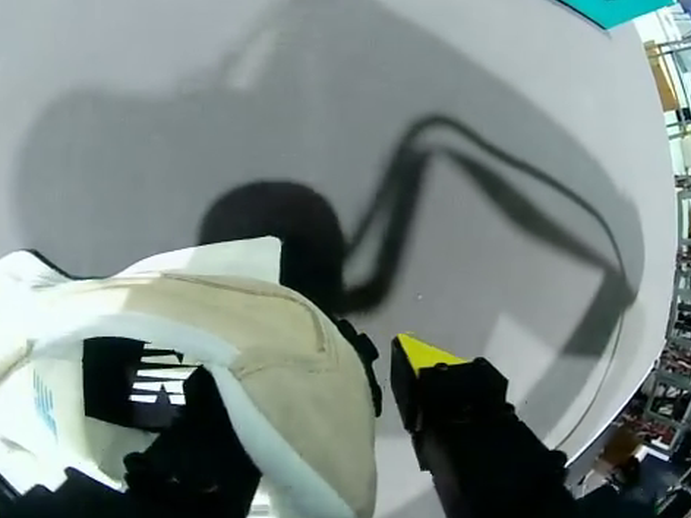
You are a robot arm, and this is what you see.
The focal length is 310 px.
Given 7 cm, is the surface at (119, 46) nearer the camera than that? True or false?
false
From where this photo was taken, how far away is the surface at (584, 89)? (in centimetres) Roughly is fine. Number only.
21
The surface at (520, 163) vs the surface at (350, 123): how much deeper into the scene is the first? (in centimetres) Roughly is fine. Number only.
4
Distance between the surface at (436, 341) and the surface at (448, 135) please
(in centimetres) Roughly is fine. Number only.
13
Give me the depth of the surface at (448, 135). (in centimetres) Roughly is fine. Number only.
17
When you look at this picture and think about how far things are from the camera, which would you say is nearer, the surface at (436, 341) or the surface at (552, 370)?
surface at (436, 341)
